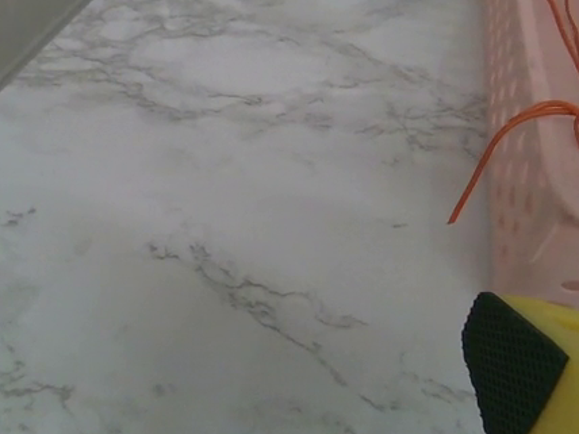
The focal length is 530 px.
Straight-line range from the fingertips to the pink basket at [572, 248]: 11.5 cm.
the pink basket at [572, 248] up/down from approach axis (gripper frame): Down by 2.4 cm.
